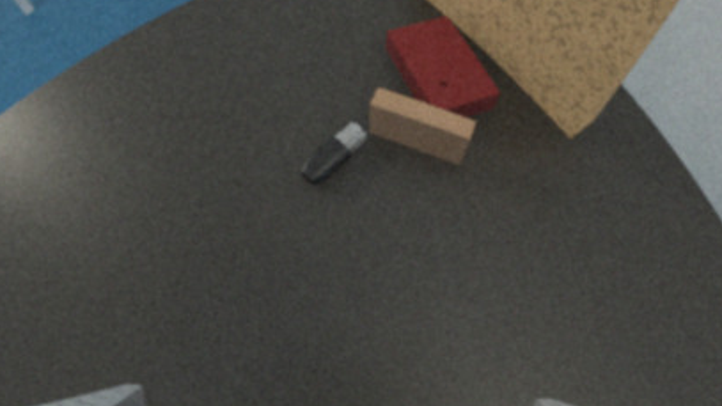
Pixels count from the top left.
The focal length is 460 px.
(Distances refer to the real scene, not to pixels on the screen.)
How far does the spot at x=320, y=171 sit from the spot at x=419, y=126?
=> ~6 cm
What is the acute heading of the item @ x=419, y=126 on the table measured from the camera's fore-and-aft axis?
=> ~67 degrees
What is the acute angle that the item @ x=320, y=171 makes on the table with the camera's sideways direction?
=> ~46 degrees
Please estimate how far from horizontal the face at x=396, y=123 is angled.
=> ~89 degrees
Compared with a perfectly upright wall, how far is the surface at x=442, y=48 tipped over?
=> ~90 degrees
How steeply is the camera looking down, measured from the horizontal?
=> ~68 degrees
